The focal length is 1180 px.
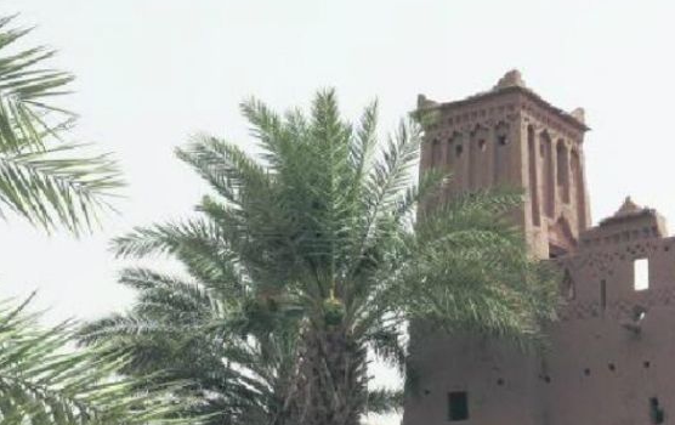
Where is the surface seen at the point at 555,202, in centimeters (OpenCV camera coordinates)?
(416, -20, 2249)

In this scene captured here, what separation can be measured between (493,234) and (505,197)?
1372 mm

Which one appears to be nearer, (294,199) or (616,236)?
(294,199)

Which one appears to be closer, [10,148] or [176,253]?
[10,148]

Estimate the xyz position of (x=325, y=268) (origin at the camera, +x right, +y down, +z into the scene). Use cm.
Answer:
(-16, 80, 1682)

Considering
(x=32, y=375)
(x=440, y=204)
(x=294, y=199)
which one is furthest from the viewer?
(x=440, y=204)

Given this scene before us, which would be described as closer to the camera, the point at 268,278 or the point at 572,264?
the point at 268,278

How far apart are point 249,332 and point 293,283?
0.94 m

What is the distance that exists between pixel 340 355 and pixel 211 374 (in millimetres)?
2467

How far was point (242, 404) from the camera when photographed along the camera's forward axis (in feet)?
60.2

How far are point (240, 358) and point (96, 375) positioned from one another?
13234 millimetres

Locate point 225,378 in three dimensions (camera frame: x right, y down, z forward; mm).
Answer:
(-1731, 2555, 18289)

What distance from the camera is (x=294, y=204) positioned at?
54.4 feet

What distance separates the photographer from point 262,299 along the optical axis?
16.6 metres

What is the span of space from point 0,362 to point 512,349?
638 inches

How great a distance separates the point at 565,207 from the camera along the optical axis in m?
22.8

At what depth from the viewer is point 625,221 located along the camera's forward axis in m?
20.2

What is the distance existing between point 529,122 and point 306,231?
24.0 ft

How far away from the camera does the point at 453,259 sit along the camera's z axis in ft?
54.4

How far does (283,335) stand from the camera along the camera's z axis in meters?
17.7

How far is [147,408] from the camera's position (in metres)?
5.62

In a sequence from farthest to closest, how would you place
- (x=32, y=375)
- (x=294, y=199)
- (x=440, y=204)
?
(x=440, y=204), (x=294, y=199), (x=32, y=375)

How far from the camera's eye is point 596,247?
2028cm
